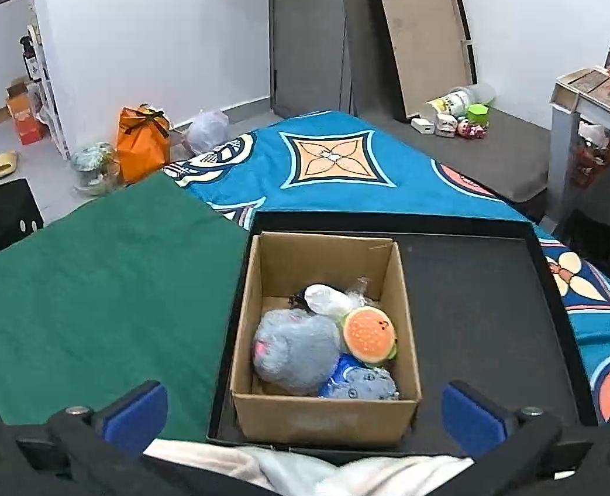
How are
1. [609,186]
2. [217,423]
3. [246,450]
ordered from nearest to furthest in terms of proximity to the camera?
1. [246,450]
2. [217,423]
3. [609,186]

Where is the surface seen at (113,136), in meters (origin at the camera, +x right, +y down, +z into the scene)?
(-0.774, -0.465, 1.613)

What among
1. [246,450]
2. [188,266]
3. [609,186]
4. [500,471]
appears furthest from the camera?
[609,186]

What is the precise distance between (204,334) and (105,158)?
118.2cm

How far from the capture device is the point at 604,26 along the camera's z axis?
758mm

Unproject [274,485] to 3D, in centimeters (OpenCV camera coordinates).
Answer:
(-2.6, 20.1, 32.9)

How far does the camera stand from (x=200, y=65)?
5.482ft

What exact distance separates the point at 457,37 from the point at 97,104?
51.54 inches

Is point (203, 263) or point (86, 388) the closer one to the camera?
point (86, 388)

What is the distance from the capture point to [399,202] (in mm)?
693

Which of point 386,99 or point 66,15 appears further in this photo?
point 66,15

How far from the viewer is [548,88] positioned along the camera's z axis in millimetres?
972

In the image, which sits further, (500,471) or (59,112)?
(59,112)

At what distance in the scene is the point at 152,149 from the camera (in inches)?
57.17

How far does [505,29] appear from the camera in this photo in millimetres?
993

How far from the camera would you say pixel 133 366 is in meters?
0.467

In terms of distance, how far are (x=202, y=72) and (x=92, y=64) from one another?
0.469 meters

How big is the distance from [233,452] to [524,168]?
0.823m

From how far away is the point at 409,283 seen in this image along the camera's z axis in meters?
0.556

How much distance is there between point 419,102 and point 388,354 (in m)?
0.791

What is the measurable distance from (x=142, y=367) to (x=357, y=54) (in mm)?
804

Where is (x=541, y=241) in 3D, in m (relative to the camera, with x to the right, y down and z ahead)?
(0.374, -0.016, 0.616)

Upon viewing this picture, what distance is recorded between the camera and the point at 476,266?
1.897ft
